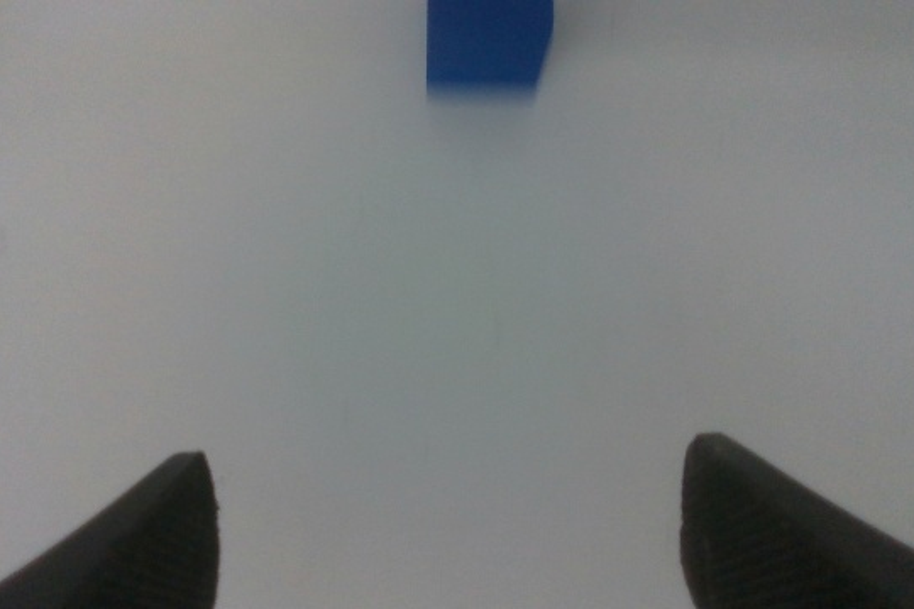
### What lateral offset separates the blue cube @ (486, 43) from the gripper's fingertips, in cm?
1.8 centimetres right

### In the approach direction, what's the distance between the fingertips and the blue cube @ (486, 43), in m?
around 0.225 metres

